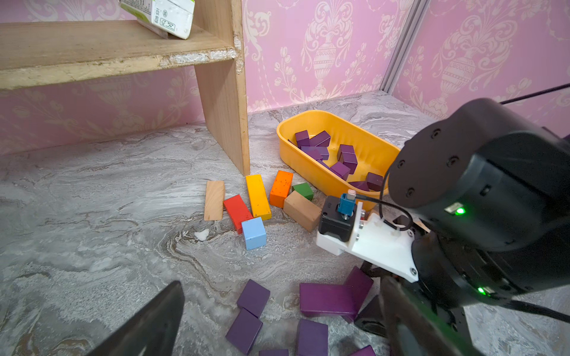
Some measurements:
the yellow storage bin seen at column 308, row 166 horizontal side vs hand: right
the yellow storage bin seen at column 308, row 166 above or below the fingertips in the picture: above
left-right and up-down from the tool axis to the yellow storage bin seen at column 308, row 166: right: 0.047 meters / down: 0.064 meters
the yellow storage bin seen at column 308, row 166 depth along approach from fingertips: 0.269 meters
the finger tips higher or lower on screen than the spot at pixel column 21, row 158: lower
